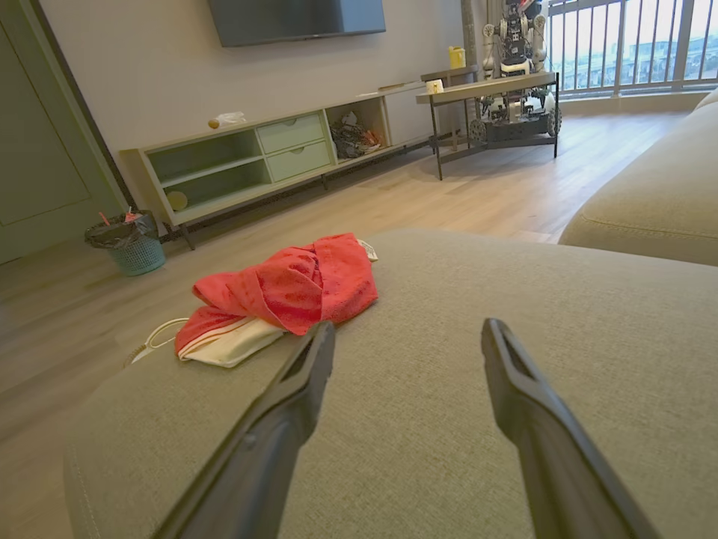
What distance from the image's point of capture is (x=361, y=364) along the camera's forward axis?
0.283 meters

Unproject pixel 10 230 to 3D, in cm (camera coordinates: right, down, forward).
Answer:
(-200.3, -22.2, 226.8)

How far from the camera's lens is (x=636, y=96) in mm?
2315

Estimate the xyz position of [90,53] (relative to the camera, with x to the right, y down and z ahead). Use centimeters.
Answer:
(-116.6, -93.9, 167.7)

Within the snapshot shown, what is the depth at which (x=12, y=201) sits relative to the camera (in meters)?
2.238

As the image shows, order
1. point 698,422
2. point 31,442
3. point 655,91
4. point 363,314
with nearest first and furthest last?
point 698,422
point 363,314
point 31,442
point 655,91

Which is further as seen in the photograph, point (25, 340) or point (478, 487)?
point (25, 340)

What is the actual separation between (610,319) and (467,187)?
1.580 meters

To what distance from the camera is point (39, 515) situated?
719mm

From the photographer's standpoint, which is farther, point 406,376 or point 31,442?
point 31,442

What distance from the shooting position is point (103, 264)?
2015 millimetres

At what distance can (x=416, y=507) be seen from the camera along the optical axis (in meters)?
0.177

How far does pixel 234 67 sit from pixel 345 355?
210.7cm

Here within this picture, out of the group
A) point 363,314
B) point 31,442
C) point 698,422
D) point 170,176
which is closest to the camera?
point 698,422

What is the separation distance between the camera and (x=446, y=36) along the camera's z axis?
258.4 centimetres

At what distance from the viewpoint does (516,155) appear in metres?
2.049

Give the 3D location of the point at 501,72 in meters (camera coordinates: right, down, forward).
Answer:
(0.879, -1.218, 2.185)

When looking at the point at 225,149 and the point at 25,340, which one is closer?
the point at 25,340

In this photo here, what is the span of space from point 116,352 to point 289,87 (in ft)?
5.376

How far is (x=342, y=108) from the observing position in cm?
232.7

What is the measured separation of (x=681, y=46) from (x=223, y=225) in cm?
304.4

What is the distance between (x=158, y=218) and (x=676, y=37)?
3274 millimetres

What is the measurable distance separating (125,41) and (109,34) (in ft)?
0.200
